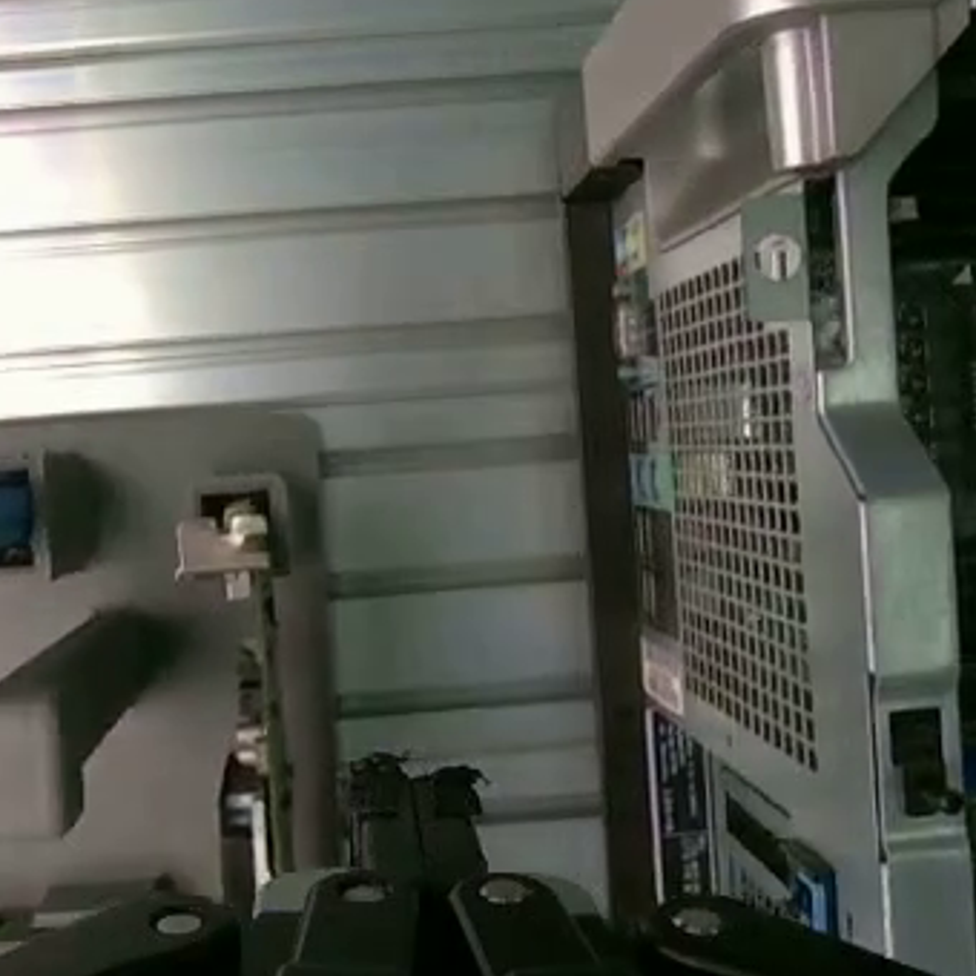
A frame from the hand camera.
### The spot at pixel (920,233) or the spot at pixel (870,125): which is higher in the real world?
the spot at pixel (870,125)

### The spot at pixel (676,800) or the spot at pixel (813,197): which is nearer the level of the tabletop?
the spot at pixel (676,800)

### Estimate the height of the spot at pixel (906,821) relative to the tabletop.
166mm

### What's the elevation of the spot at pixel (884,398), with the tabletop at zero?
151mm

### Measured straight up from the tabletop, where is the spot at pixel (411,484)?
0mm

